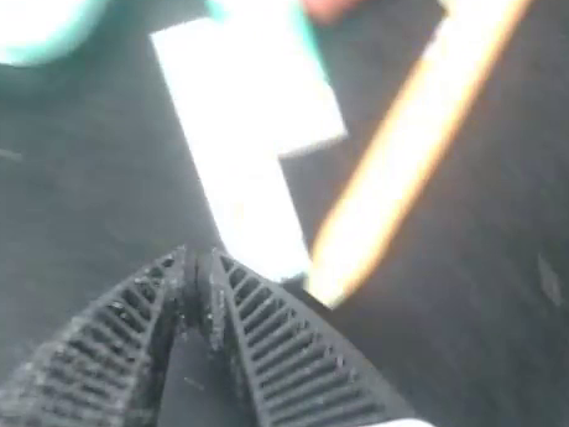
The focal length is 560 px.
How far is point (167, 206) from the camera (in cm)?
14.8
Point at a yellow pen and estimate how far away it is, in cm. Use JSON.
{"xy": [429, 113], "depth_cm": 15.3}
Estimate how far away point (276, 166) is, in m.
0.145
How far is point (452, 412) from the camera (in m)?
0.150
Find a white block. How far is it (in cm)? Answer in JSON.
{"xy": [244, 138], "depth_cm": 14.4}
